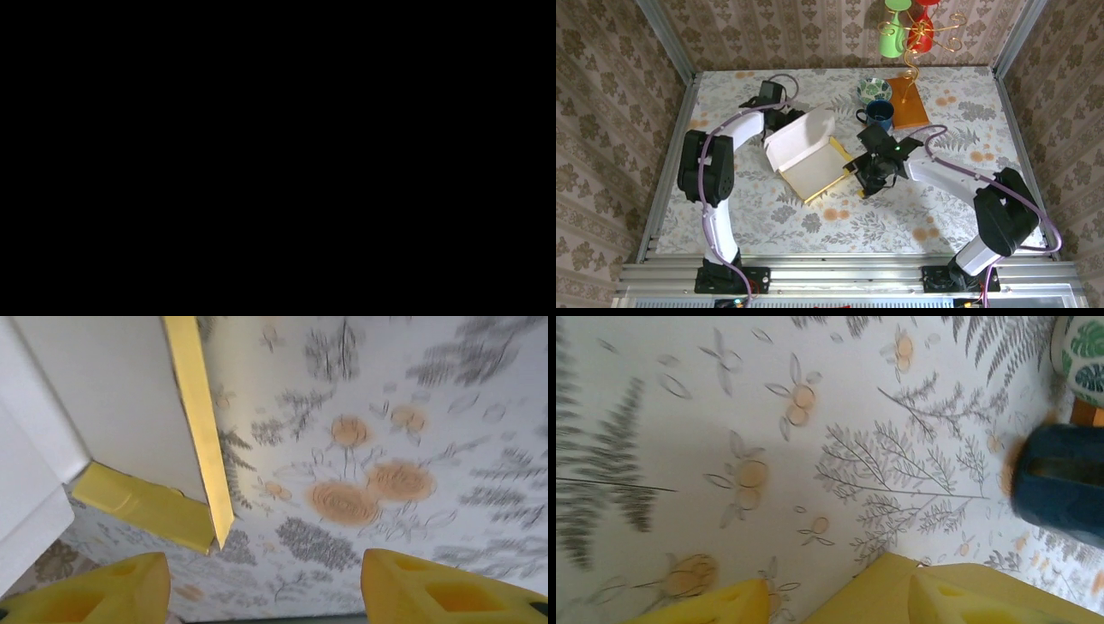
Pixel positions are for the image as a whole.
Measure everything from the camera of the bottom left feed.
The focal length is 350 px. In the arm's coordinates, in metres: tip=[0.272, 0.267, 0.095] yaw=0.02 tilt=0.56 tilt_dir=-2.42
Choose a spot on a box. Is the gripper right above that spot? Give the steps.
Box: pixel (78, 353)
Spot straight below the gripper: (349, 389)
Offset right in the picture ≈ -0.154 m
Offset up in the picture ≈ -0.018 m (as if seen from straight overhead; perspective puts the point's pixel above the landing spot)
Picture right, in the arm's axes = (cos(yaw), sin(yaw)) = (cos(0.02), sin(0.02)) = (1.000, 0.020)
Picture up, in the arm's axes = (-sin(yaw), cos(yaw)) = (-0.020, 1.000)
Move = offset right × picture right + offset up × picture up = -0.154 × (1.000, 0.020) + (-0.018) × (-0.020, 1.000) = (-0.154, -0.021) m
New position = tip + move = (0.272, 0.267) + (-0.154, -0.021) = (0.118, 0.246) m
Distance to move = √((-0.154)² + (-0.021)²) = 0.155 m
Lined up (within 0.02 m)? 0.155 ≥ 0.02, so no
